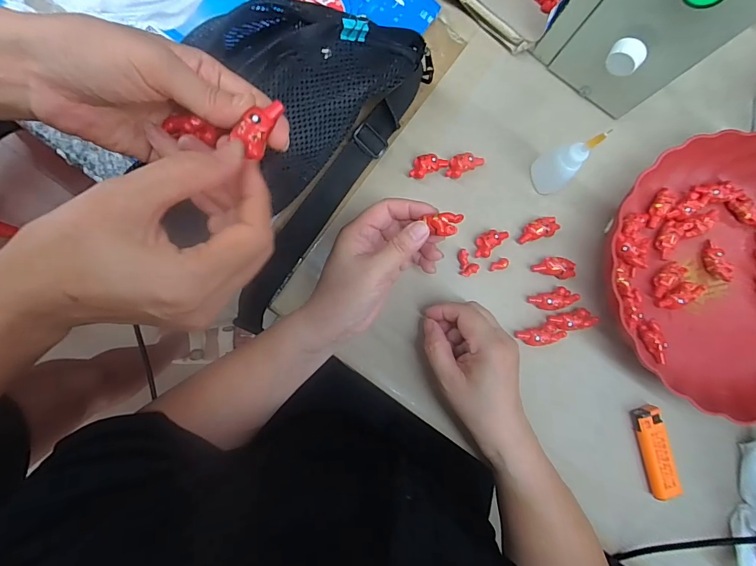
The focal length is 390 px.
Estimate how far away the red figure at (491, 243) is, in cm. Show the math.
Edges: (503, 231), (476, 258)
True size ≈ 3.4 cm
Size in the image = √((503 - 476)² + (258 - 231)²) = 38 px
Distance = focal length × true size / size in the image = 390 × 3.4 / 38 = 34.9 cm
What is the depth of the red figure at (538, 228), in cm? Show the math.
Edges: (518, 237), (560, 226)
True size ≈ 4.0 cm
Size in the image = √((560 - 518)² + (237 - 226)²) = 43 px
Distance = focal length × true size / size in the image = 390 × 4.0 / 43 = 36.3 cm
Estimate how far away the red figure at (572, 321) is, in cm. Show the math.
Edges: (547, 324), (592, 314)
True size ≈ 4.2 cm
Size in the image = √((592 - 547)² + (324 - 314)²) = 46 px
Distance = focal length × true size / size in the image = 390 × 4.2 / 46 = 35.6 cm
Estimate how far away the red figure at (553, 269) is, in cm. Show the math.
Edges: (533, 264), (574, 276)
True size ≈ 4.0 cm
Size in the image = √((574 - 533)² + (276 - 264)²) = 43 px
Distance = focal length × true size / size in the image = 390 × 4.0 / 43 = 36.3 cm
